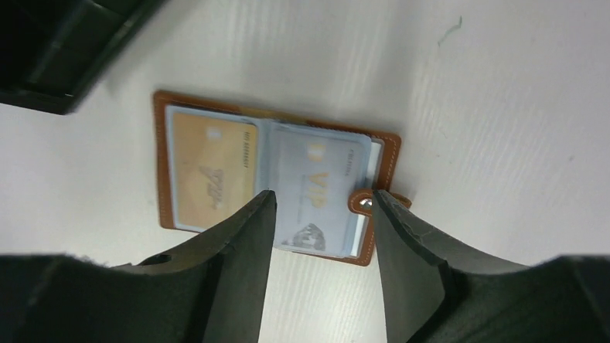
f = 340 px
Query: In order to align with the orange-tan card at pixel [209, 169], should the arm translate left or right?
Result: left
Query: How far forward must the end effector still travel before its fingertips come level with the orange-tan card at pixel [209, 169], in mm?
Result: 52
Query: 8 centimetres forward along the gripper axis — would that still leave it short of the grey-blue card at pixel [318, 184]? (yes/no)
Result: No
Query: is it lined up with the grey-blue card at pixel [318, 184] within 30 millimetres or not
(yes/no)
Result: No
